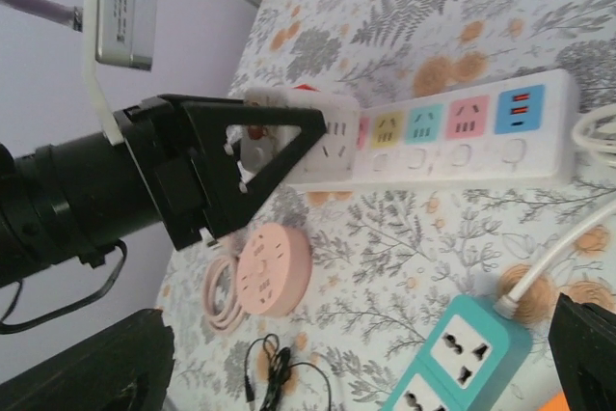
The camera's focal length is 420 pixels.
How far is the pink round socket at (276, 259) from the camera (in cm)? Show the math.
True size ≈ 9.2 cm
Endpoints: (263, 314), (284, 227)
Apparent size = sqrt((284 - 263)^2 + (314 - 227)^2) = 89 px
Depth = focal length * true size / apparent size = 420 * 9.2 / 89 = 43.4 cm
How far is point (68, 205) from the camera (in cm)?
19.3
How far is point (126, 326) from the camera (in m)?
0.08
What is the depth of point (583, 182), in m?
0.27
